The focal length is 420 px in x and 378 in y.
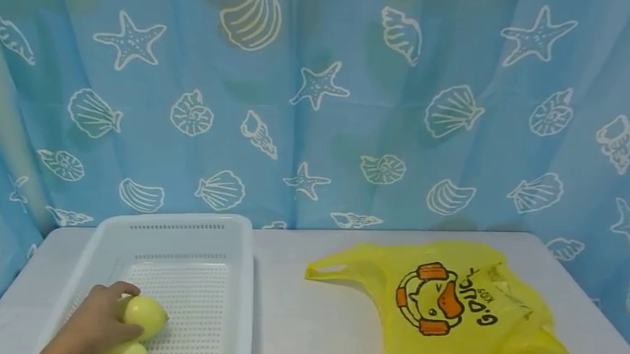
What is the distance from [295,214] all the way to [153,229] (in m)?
0.28

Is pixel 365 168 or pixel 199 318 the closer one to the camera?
pixel 199 318

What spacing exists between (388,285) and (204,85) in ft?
1.53

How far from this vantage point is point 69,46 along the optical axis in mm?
618

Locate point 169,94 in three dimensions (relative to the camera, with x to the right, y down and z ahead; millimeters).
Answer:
(-242, -152, 689)

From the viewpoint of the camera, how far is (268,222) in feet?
2.82

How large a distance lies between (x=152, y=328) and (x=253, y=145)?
377 millimetres

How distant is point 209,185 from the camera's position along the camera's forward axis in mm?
798

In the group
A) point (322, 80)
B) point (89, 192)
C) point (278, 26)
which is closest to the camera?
point (278, 26)

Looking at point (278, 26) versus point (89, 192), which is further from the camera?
point (89, 192)

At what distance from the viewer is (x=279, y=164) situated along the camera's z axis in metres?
0.78

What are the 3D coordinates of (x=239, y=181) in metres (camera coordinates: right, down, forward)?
(-0.144, 0.009, 0.796)

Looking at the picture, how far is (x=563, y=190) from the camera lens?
0.88 meters

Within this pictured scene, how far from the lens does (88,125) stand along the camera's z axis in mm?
694

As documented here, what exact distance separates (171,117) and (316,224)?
1.220ft

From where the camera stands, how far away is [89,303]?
0.49 m

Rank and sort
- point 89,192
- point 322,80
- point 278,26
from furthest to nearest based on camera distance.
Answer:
point 89,192, point 322,80, point 278,26

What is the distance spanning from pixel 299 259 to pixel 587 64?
586mm

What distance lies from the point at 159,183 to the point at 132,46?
0.28 m

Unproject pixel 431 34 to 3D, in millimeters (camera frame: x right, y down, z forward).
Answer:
(169, -233, 676)

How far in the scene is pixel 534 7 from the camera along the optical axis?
2.230 feet

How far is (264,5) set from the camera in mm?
623
